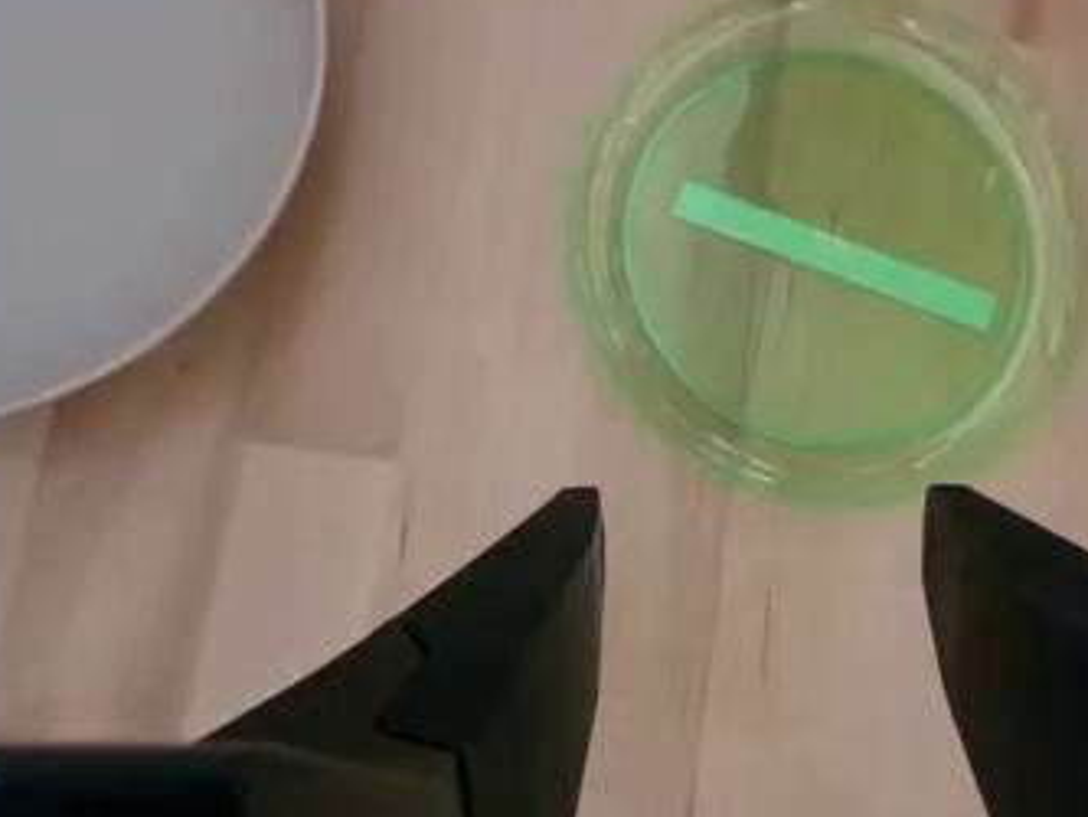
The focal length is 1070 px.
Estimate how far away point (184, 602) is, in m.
0.273
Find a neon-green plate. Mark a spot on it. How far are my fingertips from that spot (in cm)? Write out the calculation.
Where the fingertips would meet: at (783, 526), depth ≈ 10.9 cm
Neon-green plate: at (834, 240), depth ≈ 31.0 cm
Ahead = object depth - fingertip depth = 31.0 - 10.9 = 20.1 cm
Right of the fingertips ≈ 3.5 cm
Down from the fingertips ≈ -4.9 cm
Straight-line distance = sqrt(ahead^2 + right^2 + down^2) = sqrt(20.1^2 + 3.5^2 + (-4.9)^2) = 21.0 cm
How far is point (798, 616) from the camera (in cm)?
28.8
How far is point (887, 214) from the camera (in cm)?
31.3
